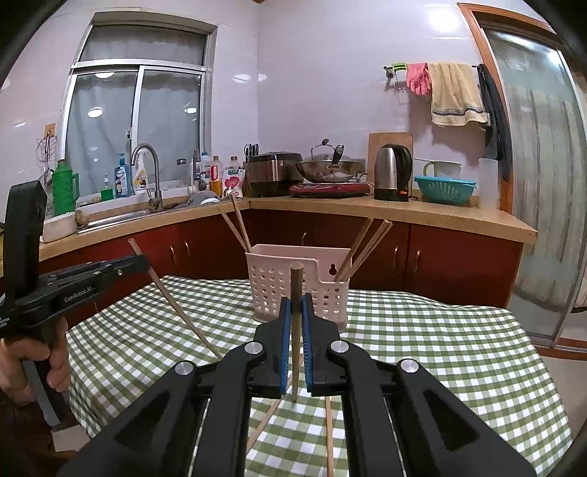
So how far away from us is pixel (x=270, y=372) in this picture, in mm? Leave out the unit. 68
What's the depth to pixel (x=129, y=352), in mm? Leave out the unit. 302
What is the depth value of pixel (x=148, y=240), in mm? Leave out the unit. 693
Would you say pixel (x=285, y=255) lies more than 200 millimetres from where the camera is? Yes
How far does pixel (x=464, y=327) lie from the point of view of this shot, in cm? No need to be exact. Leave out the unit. 34
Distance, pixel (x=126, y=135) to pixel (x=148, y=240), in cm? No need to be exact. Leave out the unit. 96
